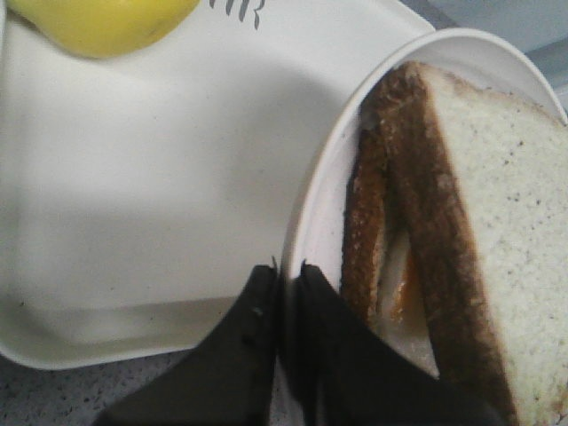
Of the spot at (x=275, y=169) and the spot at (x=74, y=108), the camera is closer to the spot at (x=74, y=108).
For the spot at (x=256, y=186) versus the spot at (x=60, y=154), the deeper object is the spot at (x=256, y=186).
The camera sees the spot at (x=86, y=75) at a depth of nineteen centimetres.
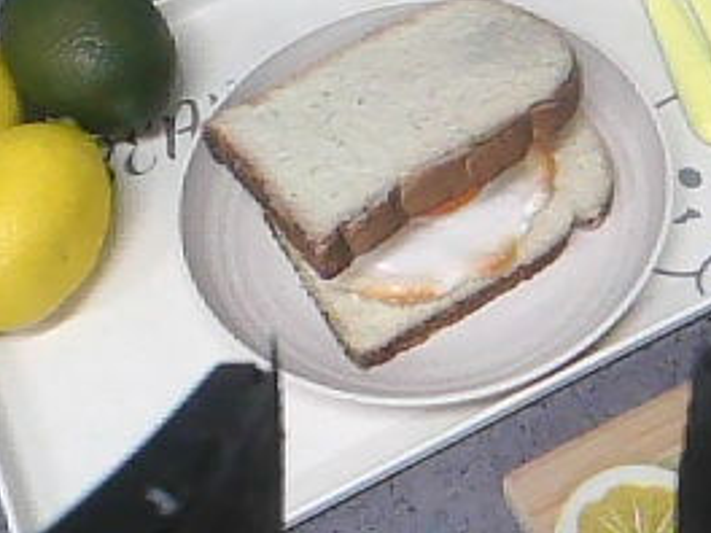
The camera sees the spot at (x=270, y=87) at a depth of fifty-five centimetres.
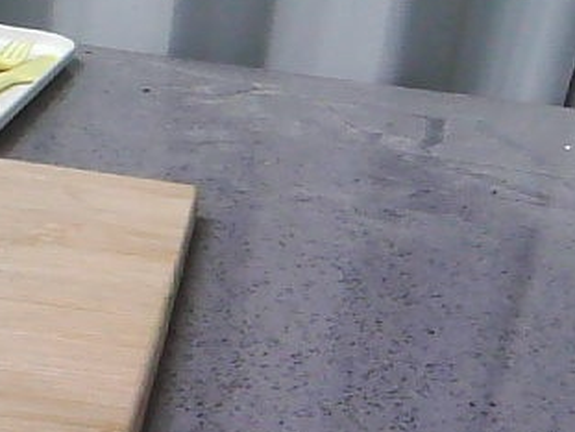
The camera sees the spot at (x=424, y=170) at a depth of fifty-five centimetres.
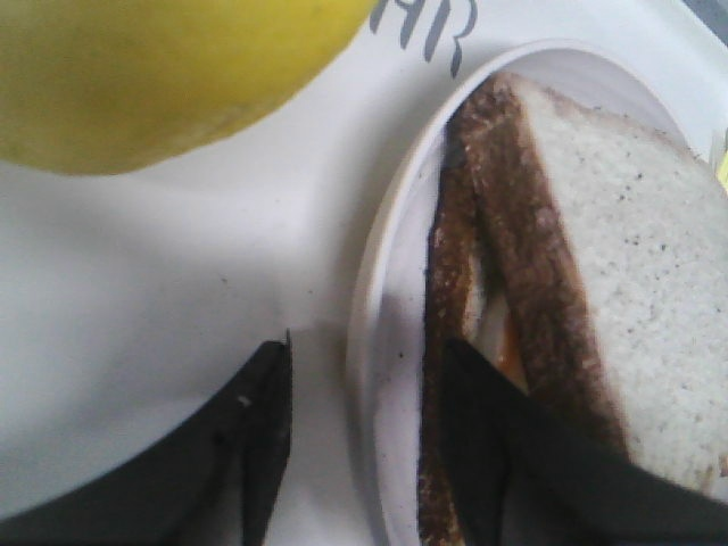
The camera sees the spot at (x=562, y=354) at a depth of thirteen centimetres.
